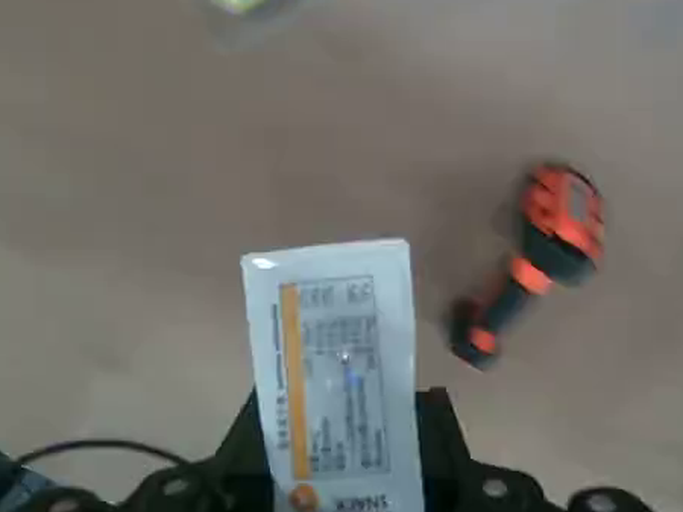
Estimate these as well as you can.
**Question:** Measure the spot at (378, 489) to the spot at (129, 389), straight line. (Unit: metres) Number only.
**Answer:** 0.69

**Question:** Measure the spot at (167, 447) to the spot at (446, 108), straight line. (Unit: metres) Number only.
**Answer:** 0.56

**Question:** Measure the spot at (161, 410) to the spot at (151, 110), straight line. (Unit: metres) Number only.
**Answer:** 0.38

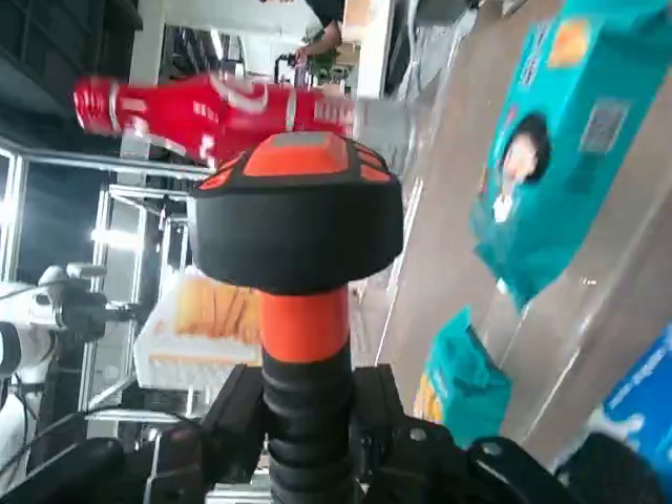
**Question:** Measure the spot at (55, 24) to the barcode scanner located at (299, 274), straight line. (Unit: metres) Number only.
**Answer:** 5.17

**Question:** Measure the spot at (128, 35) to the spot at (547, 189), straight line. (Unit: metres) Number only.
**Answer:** 6.63

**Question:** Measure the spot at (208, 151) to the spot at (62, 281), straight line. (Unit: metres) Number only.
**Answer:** 0.71

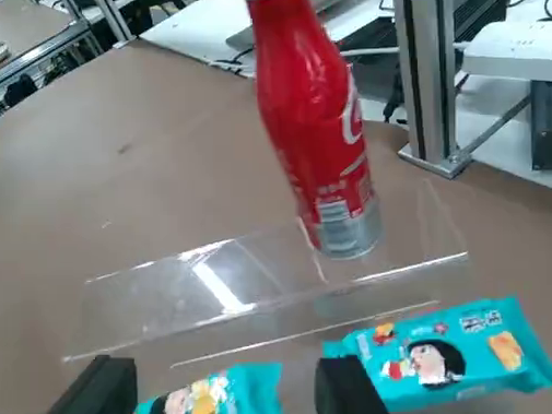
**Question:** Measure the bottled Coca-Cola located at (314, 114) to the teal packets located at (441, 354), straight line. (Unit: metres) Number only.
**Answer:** 0.15

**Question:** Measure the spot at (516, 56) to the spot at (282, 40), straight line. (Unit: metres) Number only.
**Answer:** 0.42

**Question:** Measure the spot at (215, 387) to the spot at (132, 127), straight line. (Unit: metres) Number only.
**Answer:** 0.75

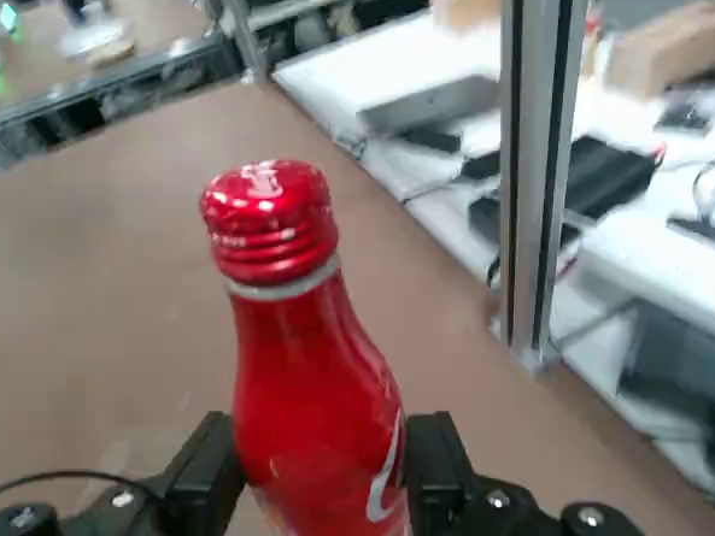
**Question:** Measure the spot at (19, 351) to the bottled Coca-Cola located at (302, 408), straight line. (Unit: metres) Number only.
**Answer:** 0.79

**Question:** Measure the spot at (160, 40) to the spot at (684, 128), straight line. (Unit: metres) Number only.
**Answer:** 1.93

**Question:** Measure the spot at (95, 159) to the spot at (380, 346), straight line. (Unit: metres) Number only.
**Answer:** 0.99

